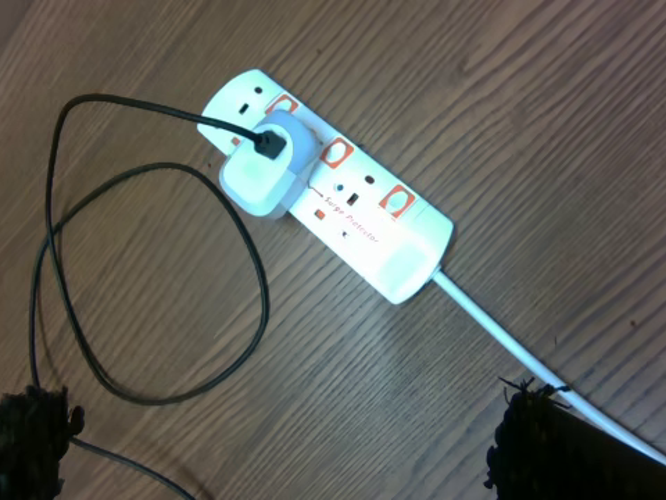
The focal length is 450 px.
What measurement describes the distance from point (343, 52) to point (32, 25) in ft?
1.058

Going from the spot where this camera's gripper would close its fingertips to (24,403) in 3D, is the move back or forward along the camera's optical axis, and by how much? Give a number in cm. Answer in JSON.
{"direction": "back", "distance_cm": 1.9}

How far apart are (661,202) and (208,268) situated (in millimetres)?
308

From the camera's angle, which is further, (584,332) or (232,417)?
(232,417)

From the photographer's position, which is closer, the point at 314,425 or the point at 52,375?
the point at 314,425

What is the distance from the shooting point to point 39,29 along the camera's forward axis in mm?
413

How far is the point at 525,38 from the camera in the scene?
12.29 inches

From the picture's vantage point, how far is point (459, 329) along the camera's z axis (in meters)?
0.313

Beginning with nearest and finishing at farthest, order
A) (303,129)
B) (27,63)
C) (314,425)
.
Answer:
(303,129), (314,425), (27,63)

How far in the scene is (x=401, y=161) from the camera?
32.7 cm

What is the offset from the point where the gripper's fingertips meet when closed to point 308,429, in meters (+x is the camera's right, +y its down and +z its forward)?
(-0.009, 0.099, 0.239)

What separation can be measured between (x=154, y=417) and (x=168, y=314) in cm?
8.7

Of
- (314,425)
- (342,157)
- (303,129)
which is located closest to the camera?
(303,129)

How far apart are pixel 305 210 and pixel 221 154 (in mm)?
99

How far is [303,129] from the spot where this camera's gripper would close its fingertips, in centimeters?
22.2

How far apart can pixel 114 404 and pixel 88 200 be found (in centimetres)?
18.3

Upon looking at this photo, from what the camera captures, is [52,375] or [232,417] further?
[52,375]

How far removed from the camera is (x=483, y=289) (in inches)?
12.22

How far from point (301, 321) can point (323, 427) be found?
7.8 centimetres

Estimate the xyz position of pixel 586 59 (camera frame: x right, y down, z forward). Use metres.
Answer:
(0.161, -0.122, 0.303)

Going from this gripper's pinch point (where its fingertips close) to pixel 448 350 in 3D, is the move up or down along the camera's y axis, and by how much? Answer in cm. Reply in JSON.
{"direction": "down", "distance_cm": 3.4}

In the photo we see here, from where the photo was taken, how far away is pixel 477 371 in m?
0.309

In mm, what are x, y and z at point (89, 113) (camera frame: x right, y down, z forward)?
(-225, -127, 394)

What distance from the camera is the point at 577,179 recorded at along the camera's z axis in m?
0.301

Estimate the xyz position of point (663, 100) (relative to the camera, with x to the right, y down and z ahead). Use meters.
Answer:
(0.200, -0.091, 0.292)

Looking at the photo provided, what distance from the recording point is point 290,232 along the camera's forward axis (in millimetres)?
343

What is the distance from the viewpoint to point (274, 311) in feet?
1.127
